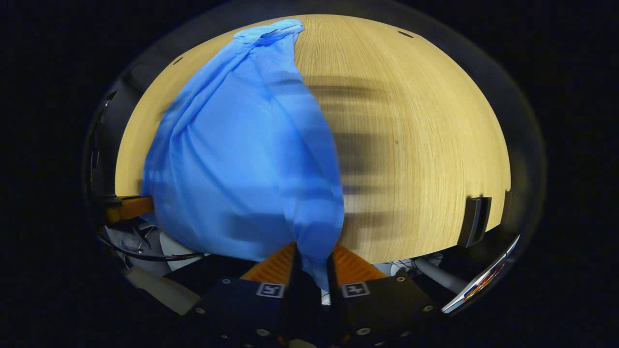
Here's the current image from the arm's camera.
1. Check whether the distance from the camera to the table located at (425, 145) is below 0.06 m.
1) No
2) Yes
1)
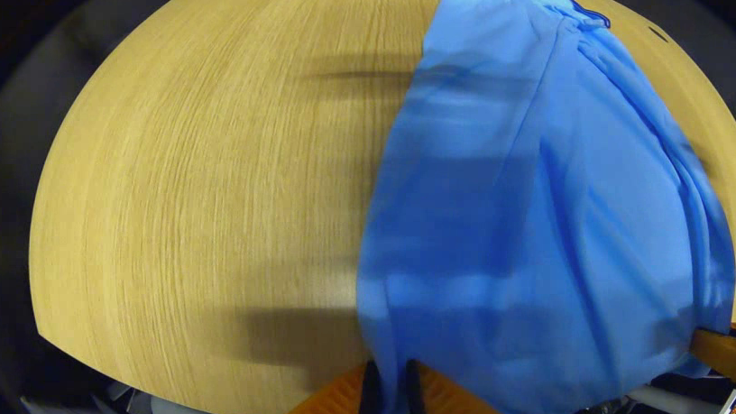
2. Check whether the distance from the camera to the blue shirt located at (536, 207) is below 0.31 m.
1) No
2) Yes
2)
